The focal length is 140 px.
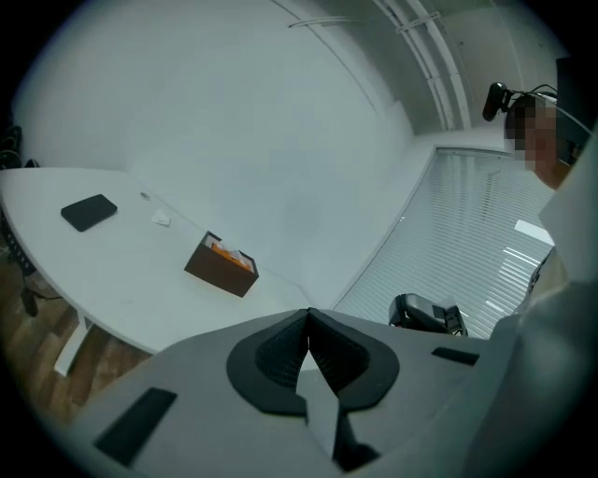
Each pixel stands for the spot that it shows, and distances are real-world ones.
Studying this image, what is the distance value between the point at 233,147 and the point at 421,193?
4.024ft

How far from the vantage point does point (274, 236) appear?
82.8cm

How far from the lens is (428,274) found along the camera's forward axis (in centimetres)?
56.6

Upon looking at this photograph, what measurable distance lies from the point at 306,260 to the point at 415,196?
922mm

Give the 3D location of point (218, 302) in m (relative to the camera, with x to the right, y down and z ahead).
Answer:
(-0.247, 0.185, 0.357)

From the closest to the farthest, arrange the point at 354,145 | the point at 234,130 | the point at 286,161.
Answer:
the point at 234,130, the point at 286,161, the point at 354,145

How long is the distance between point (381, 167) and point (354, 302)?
106.3 centimetres

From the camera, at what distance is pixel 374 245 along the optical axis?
0.874 m

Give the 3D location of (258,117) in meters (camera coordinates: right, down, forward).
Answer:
(-0.227, -0.629, 0.571)

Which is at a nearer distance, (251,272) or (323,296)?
(251,272)

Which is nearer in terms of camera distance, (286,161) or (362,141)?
(286,161)

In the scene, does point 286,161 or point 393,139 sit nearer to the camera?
point 286,161

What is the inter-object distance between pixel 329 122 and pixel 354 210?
627mm

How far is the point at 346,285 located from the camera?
861mm

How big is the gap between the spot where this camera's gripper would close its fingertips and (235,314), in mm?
376

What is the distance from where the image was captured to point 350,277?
86.5cm

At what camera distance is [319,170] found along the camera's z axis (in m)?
0.810

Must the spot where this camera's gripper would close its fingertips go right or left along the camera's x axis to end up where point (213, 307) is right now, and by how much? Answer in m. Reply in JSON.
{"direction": "left", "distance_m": 0.253}

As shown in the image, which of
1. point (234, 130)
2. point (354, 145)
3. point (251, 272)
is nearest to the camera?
point (251, 272)

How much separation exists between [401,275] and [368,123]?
1.109 metres

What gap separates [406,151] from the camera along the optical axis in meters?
1.066

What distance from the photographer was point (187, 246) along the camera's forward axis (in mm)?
442

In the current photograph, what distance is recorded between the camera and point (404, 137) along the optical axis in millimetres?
1039

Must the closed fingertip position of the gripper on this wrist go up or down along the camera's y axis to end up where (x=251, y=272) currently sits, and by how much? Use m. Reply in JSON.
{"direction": "down", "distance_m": 0.054}

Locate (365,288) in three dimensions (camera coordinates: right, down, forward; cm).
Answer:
(37.1, 29.1, 76.8)

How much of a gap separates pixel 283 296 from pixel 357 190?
0.865 m

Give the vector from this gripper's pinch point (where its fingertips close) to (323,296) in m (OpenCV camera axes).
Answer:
(0.130, 0.320, 0.775)
